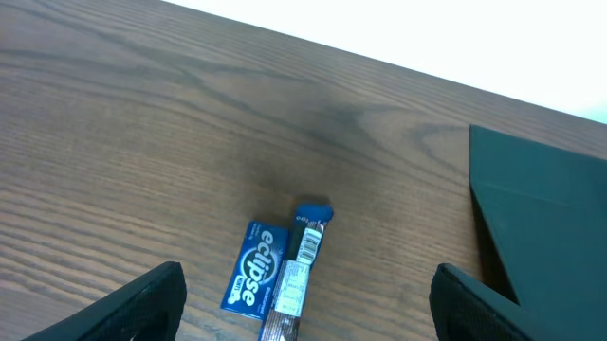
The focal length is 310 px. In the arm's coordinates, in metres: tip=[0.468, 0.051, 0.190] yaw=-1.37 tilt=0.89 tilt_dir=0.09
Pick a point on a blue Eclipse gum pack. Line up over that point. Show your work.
Blue Eclipse gum pack: at (248, 297)
Spot straight below the gripper: (275, 299)
Gap right in the picture ≈ -0.022 m
Gap up in the picture ≈ 0.001 m
Picture right, in the arm's axes = (cos(yaw), sin(yaw)) = (cos(-1.37), sin(-1.37)) = (0.199, -0.980)
Picture up, in the arm's axes = (-sin(yaw), cos(yaw)) = (0.980, 0.199)
Move = gap right * picture right + gap up * picture up = -0.022 * (0.199, -0.980) + 0.001 * (0.980, 0.199) = (-0.003, 0.022) m
Target = tip + move = (0.468, 0.051) + (-0.003, 0.022) = (0.465, 0.073) m
Length of the move = sqrt((-0.003)^2 + 0.022^2) = 0.022 m
Lined up already (within 0.02 m)? 0.022 >= 0.02, so no
